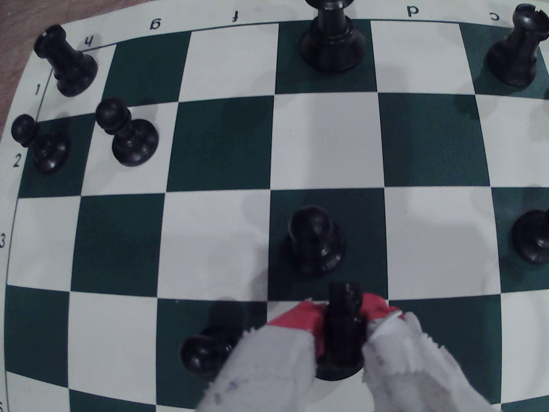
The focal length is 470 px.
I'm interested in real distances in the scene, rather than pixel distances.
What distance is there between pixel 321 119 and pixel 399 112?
2.8 centimetres

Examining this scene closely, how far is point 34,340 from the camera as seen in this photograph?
0.15 m

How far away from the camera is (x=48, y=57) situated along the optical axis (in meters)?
0.16

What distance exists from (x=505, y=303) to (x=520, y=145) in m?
0.06

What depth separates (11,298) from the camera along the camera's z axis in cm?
15.9

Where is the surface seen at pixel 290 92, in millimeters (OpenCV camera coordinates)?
(5, -42, 169)

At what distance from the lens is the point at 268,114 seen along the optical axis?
167 mm

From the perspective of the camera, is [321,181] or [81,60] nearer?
[321,181]

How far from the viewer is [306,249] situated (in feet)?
0.45

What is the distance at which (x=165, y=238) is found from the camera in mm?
157

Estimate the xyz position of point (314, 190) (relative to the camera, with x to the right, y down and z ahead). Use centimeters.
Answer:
(1.3, -0.5, 15.5)

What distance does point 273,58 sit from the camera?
0.576ft

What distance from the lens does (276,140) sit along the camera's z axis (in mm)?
163

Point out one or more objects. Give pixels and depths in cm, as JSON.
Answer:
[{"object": "knight", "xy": [341, 329], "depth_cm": 10.1}]

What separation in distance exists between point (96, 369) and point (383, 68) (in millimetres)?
153

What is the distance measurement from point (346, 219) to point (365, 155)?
0.078ft

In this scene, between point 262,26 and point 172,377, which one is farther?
point 262,26
